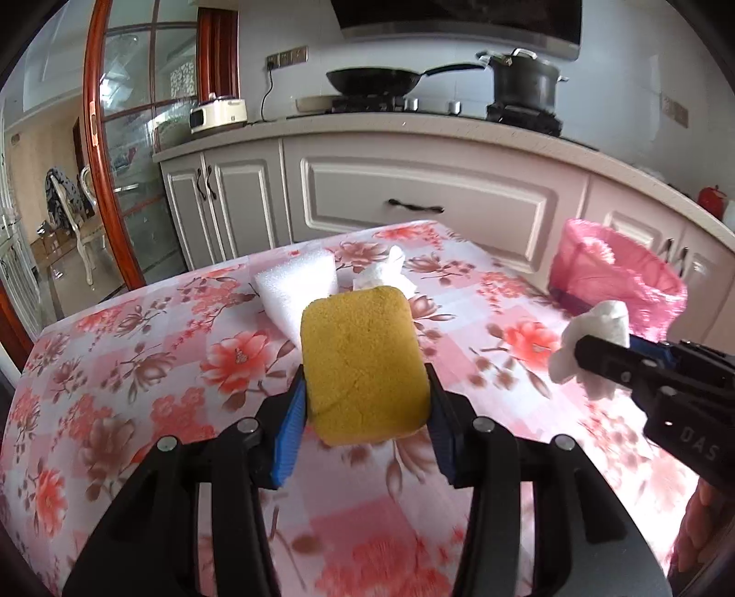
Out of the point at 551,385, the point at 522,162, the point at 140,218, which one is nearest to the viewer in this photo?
the point at 551,385

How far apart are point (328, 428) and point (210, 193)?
103.3cm

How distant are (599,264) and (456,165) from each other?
14.15 inches

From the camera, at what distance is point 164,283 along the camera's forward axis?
0.35m

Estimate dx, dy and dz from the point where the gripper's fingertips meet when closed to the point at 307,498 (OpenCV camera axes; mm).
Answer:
(-37, 89, 15)

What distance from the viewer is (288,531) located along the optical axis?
126 mm

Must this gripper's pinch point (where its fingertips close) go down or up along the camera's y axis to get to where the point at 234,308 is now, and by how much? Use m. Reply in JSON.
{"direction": "up", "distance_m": 0.027}

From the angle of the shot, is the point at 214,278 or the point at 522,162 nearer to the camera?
the point at 214,278

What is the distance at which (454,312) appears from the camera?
292 mm

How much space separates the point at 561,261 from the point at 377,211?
1.447 feet

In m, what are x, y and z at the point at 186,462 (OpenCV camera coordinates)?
(-0.053, 0.047, 0.061)

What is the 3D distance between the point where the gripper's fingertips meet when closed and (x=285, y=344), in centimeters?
14.5

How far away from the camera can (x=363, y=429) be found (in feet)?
0.32

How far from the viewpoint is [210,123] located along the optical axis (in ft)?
3.00

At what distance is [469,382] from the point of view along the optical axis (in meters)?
0.22

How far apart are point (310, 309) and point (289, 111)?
140.0cm

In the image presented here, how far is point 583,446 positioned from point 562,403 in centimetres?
4.6

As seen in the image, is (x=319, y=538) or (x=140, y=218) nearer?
(x=319, y=538)

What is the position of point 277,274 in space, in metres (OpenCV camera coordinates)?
(-0.082, -0.026, 0.255)

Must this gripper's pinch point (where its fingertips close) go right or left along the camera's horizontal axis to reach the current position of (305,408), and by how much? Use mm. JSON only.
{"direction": "left", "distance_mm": 23}

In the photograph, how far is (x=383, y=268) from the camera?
0.897 ft

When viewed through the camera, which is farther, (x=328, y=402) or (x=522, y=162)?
(x=522, y=162)

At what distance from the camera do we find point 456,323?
0.28 meters

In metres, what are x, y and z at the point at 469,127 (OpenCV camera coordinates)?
(0.195, -0.327, 0.433)

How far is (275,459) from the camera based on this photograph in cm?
6.6

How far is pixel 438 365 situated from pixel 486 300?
0.12 m

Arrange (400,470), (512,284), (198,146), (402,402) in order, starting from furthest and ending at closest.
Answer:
(198,146)
(512,284)
(400,470)
(402,402)
